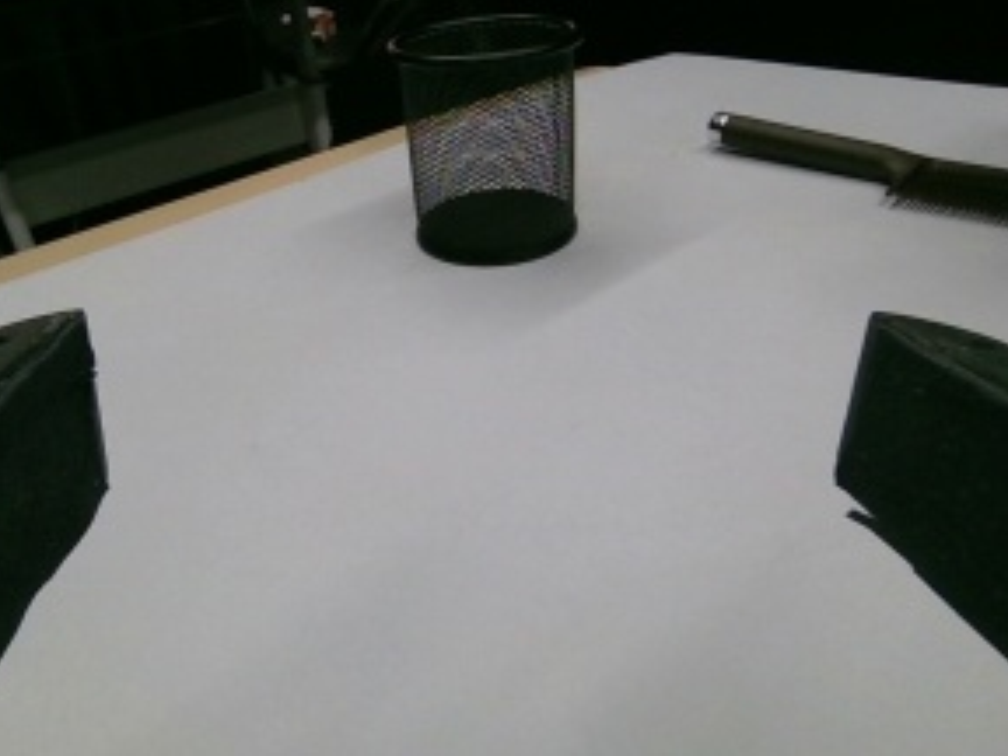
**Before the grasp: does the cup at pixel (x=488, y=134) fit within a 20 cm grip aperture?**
Yes

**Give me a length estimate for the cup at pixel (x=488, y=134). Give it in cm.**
12.1 cm

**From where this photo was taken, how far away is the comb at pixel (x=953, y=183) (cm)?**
37.0 cm

